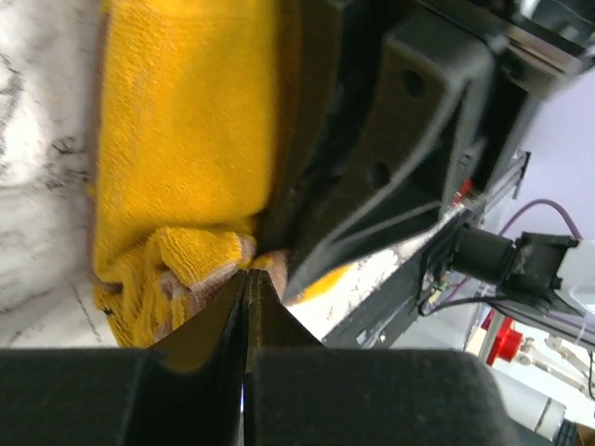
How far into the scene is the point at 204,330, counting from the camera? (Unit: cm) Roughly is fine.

9

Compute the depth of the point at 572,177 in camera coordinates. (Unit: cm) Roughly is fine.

70

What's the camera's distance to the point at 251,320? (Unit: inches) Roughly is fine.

4

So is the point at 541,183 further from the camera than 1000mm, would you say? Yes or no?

No.

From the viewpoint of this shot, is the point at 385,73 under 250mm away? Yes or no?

Yes.

